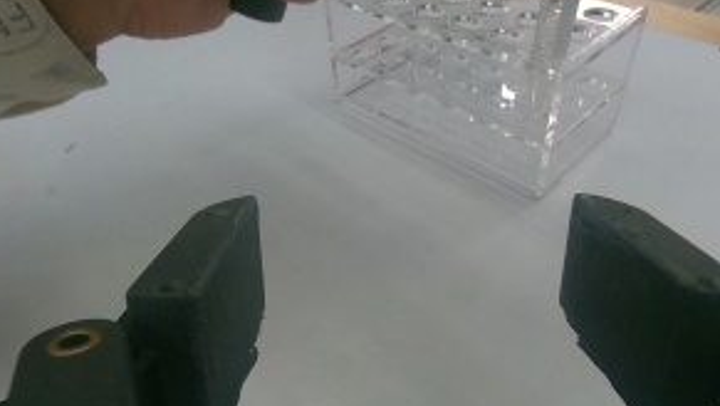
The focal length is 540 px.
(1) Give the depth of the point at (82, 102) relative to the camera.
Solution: 38.0 centimetres
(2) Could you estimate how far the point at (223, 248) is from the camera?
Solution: 8.5 centimetres
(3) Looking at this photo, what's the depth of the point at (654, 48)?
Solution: 38.5 centimetres
